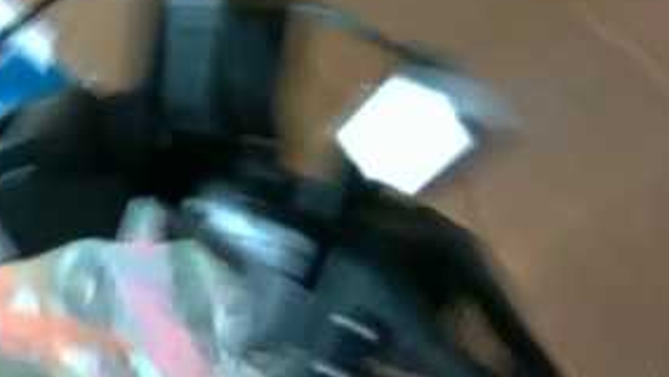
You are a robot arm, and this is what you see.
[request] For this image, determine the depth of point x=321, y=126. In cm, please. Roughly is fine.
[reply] 99 cm
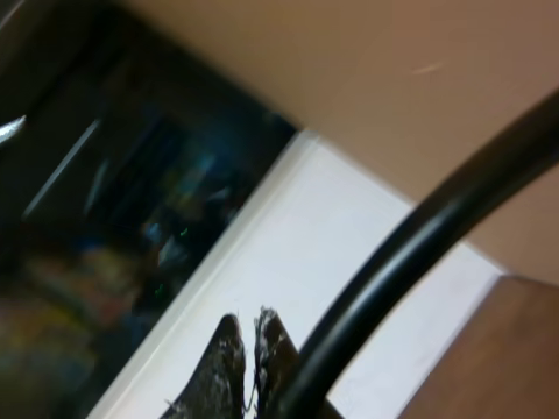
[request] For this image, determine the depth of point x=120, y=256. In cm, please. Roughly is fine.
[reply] 173 cm
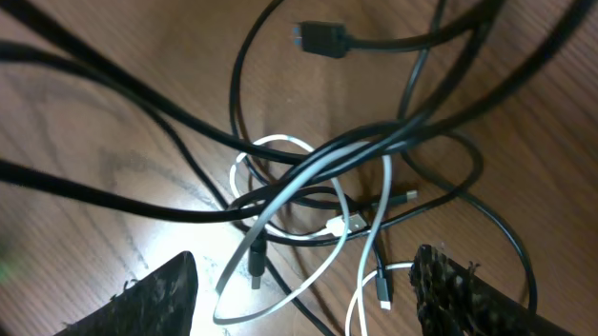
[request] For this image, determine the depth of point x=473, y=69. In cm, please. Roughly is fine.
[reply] 23 cm
